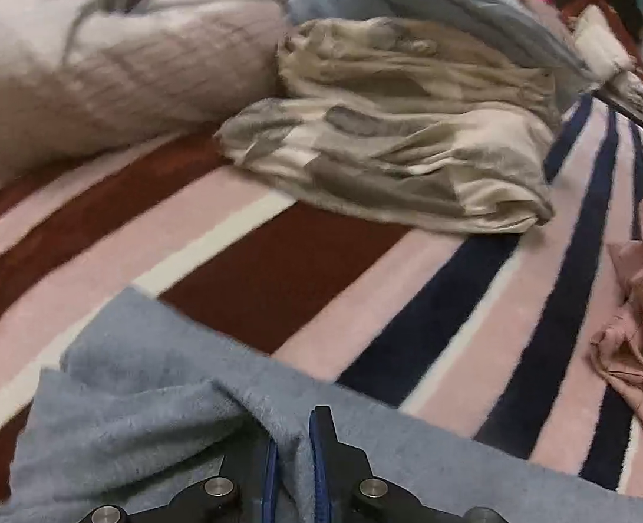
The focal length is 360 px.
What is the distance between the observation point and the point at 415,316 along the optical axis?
0.195 metres

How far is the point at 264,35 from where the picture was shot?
302mm

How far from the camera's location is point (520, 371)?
17.4 centimetres

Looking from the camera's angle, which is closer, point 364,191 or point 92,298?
point 92,298

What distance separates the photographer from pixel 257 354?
0.160 metres

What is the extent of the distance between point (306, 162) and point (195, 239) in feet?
0.302

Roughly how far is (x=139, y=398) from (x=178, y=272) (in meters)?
0.097

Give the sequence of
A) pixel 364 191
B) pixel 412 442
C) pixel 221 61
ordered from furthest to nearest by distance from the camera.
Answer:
pixel 221 61 → pixel 364 191 → pixel 412 442

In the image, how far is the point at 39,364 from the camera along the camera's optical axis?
15.4 cm

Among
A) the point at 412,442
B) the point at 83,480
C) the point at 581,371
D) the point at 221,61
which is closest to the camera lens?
the point at 83,480

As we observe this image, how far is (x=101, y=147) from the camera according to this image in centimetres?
28.8

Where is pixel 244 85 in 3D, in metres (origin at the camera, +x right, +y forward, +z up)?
(-0.068, 0.312, 0.171)

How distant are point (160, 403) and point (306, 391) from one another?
0.061m

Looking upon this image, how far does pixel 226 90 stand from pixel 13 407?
304 mm

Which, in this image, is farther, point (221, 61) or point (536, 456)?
point (221, 61)

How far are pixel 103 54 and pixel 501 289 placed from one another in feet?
1.126

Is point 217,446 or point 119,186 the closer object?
point 217,446

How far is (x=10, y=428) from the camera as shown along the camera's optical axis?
125 millimetres

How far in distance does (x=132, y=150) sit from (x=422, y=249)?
0.267 meters

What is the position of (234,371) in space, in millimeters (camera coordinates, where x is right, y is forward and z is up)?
(-37, 147, -47)

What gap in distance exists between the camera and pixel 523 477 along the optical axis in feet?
0.398

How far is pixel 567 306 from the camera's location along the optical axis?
21.0 centimetres

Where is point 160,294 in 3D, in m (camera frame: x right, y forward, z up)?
(-0.091, 0.192, -0.017)
